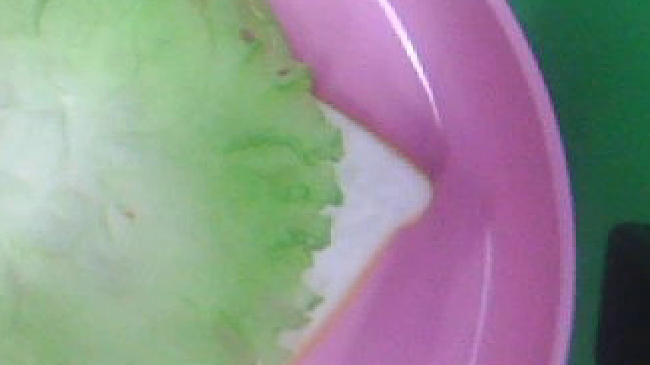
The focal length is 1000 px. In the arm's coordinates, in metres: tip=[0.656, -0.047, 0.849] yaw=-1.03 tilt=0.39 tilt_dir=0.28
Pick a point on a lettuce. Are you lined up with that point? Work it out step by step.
Lettuce: at (55, 207)
Going straight down, the gripper lands at: (150, 203)
Gap right in the picture ~ -0.020 m
Gap up in the picture ~ -0.001 m
Picture right, in the arm's axes = (cos(yaw), sin(yaw)) = (cos(-1.03), sin(-1.03)) = (0.515, -0.857)
Picture up, in the arm's axes = (-sin(yaw), cos(yaw)) = (0.857, 0.515)
Move = gap right * picture right + gap up * picture up = -0.020 * (0.515, -0.857) + (-0.001) * (0.857, 0.515) = (-0.011, 0.017) m
Goal = tip + move = (0.656, -0.047) + (-0.011, 0.017) = (0.645, -0.030) m
Distance to move = sqrt((-0.011)**2 + 0.017**2) = 0.02025 m
Lined up (within 0.02 m)? 0.02025 >= 0.02, so no
